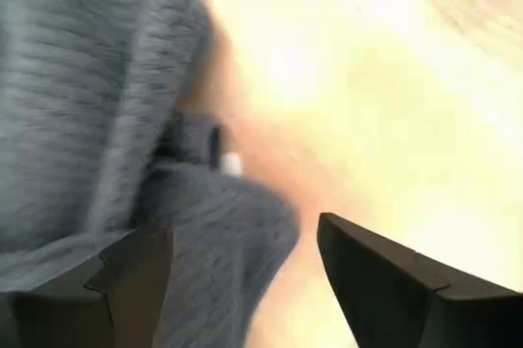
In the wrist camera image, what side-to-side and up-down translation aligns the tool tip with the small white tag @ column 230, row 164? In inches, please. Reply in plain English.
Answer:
Aligning the claw with the small white tag @ column 230, row 164 in the gripper frame takes 0.3 inches to the left and 0.3 inches up.
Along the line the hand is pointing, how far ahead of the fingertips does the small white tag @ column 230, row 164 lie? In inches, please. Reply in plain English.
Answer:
For the fingertips to be even with the small white tag @ column 230, row 164, the arm must advance 1.9 inches.
